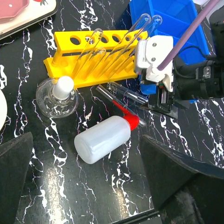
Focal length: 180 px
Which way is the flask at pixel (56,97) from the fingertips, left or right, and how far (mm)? Left by 54 mm.
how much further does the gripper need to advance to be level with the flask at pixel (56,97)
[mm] ~136 mm.
